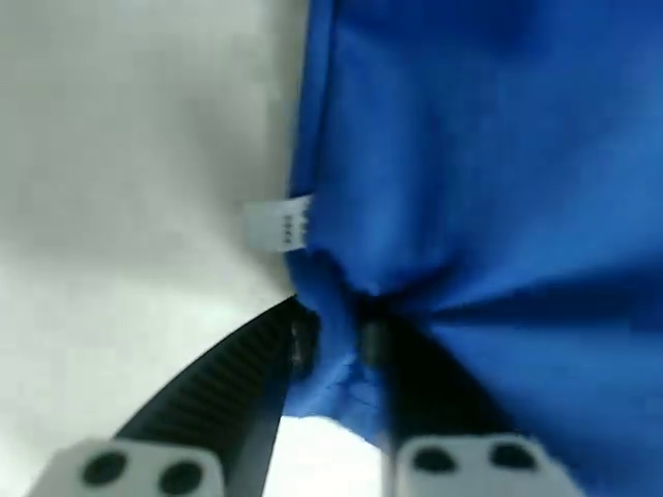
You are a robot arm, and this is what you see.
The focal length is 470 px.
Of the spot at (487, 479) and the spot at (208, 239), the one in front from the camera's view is the spot at (487, 479).
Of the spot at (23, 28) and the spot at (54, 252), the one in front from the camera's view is the spot at (23, 28).
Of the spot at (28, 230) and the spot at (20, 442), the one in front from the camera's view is the spot at (28, 230).
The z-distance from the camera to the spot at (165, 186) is 0.095 m.
